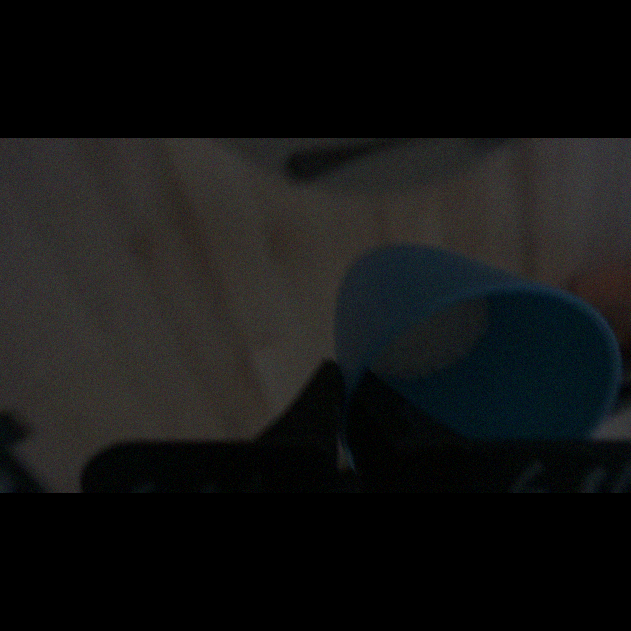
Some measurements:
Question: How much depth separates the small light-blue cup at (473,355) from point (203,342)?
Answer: About 4.3 inches.

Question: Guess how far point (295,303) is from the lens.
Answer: 10.2 inches from the camera.

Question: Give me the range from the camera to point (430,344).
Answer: About 5.6 inches.

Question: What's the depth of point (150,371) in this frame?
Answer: Maybe 9.8 inches.

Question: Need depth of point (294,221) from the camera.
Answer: It's roughly 9.3 inches from the lens.

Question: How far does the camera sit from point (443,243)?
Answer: It's roughly 10.7 inches from the lens.

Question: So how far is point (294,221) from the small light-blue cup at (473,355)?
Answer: Roughly 6.1 inches in a straight line.

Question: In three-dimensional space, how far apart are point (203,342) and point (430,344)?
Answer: Just about 7.0 inches.

